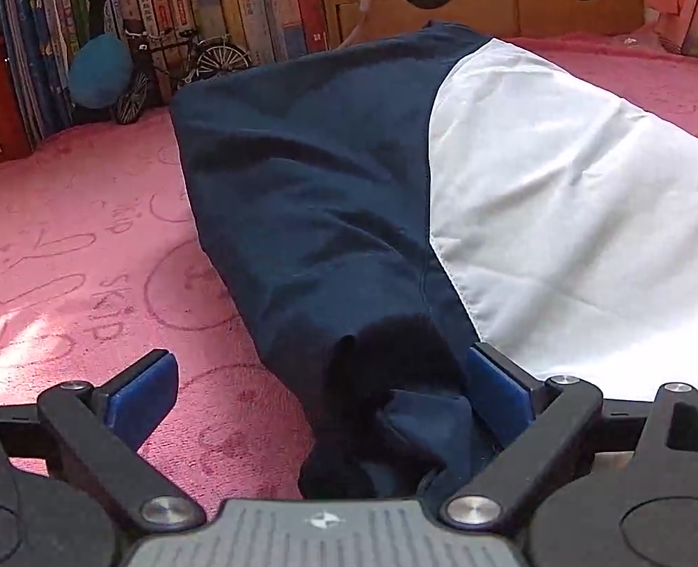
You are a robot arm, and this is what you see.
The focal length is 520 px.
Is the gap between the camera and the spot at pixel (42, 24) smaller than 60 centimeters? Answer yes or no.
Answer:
yes
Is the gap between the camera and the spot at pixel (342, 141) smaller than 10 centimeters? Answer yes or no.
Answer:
no
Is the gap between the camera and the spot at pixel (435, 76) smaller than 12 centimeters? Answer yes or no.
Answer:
no
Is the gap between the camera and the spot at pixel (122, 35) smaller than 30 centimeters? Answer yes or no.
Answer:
no
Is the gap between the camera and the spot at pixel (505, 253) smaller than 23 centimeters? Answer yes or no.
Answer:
yes
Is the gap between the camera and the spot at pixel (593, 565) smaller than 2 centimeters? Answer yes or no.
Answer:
no
